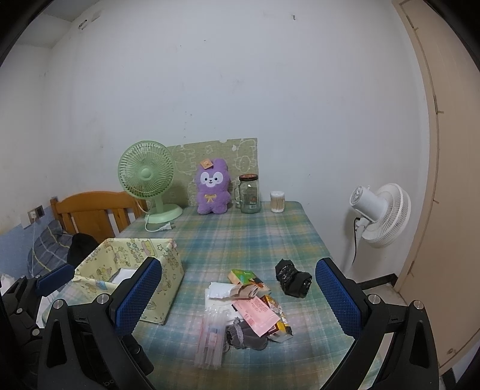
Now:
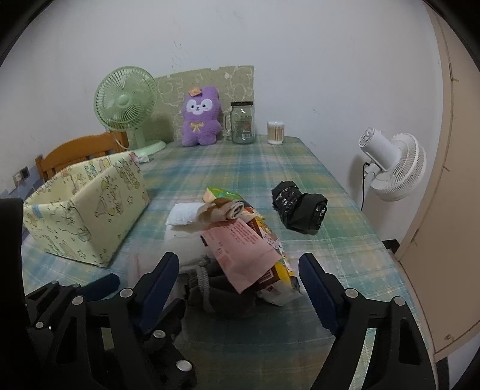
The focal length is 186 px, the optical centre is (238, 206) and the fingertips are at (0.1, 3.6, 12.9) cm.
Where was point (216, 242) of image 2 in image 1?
[244, 310]
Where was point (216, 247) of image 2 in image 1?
[244, 313]
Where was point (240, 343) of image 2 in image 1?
[258, 363]
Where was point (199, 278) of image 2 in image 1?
[237, 330]
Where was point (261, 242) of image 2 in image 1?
[269, 311]
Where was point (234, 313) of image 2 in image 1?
[256, 347]
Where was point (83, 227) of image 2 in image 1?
[151, 302]
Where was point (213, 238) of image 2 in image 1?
[241, 307]
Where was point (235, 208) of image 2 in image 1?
[253, 290]
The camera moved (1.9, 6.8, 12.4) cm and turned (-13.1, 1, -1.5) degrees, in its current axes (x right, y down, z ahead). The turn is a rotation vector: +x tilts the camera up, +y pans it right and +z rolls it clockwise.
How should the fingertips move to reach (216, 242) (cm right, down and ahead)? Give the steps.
Match in image 1: (244, 310)
Lens distortion: too large to triangulate
Depth ≈ 16.1 cm
Right of the camera = (x - centre x) * depth / focal length = (216 - 238) * 16.1 / 186 = -1.9 cm
Down from the camera = (y - centre y) * depth / focal length = (242 - 206) * 16.1 / 186 = 3.1 cm
Offset = (right, down, depth) - fingertips = (-1.9, 3.1, 16.1) - (0.1, 3.6, 12.9) = (-2.0, -0.5, 3.2) cm
Is that point where the fingertips would close? no
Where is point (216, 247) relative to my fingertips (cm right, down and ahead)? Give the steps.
Match in image 1: (244, 313)
Lens distortion: too large to triangulate
Depth ≈ 15.5 cm
Right of the camera = (x - centre x) * depth / focal length = (216 - 238) * 15.5 / 186 = -1.8 cm
Down from the camera = (y - centre y) * depth / focal length = (247 - 206) * 15.5 / 186 = 3.4 cm
Offset = (right, down, depth) - fingertips = (-1.8, 3.4, 15.5) - (0.1, 3.6, 12.9) = (-1.9, -0.2, 2.6) cm
Is that point where the fingertips would close? no
